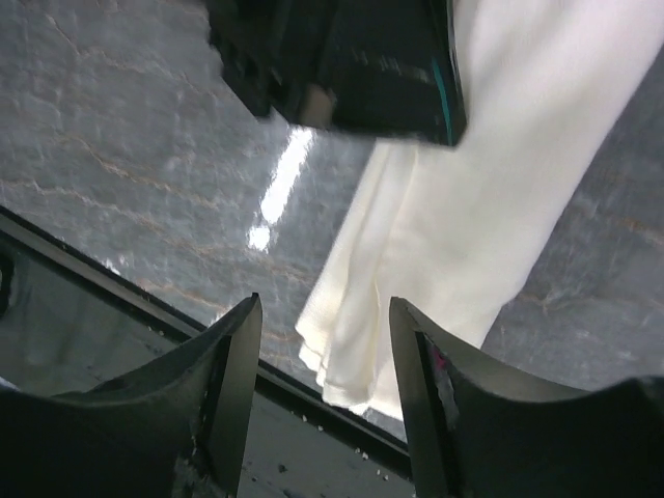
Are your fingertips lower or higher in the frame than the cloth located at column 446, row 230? In the frame, the fingertips appear lower than the cloth located at column 446, row 230.
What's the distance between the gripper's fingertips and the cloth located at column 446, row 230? 7.5 centimetres from the fingertips.
